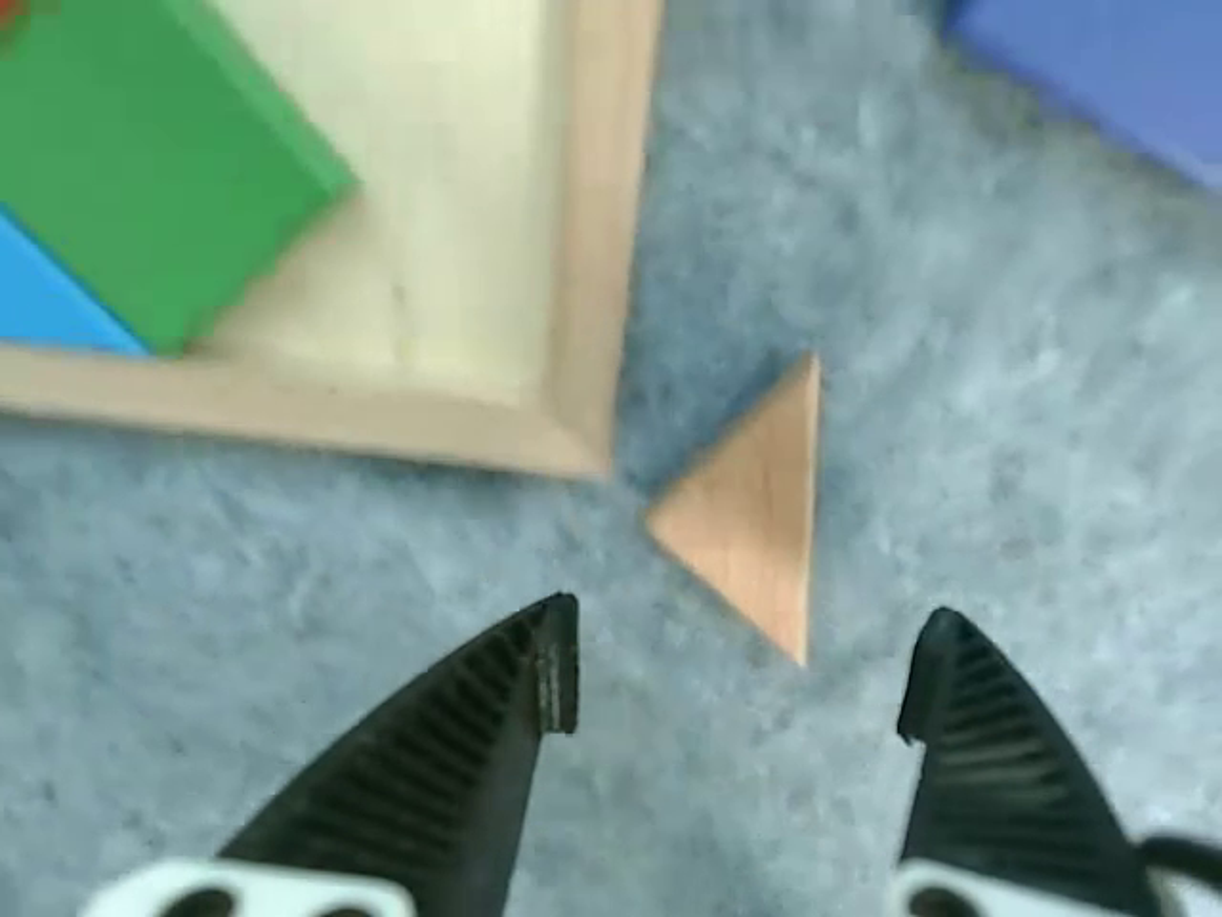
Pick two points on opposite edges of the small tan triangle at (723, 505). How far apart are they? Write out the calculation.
Real size ~ 2.3 cm
Edge pixels: (656, 503), (813, 510)
Size in pixels = sqrt((813 - 656)**2 + (510 - 503)**2) = 157 px
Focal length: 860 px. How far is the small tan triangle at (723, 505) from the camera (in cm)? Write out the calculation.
Distance = focal length * real size / size in pixels = 860 * 2.3 / 157 = 12.6 cm
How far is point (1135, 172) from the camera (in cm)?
11.0
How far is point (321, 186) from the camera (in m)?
0.10
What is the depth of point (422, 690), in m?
0.10
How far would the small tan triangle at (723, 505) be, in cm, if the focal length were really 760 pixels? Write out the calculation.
Distance = focal length * real size / size in pixels = 760 * 2.3 / 157 = 11.1 cm
